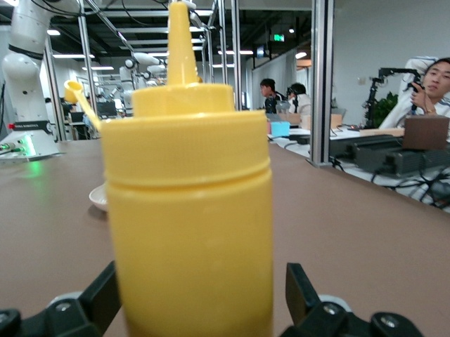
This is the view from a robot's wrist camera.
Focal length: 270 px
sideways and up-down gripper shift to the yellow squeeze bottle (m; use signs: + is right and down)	0.00, -0.07
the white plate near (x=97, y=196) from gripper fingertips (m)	0.40
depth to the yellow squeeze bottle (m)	0.08
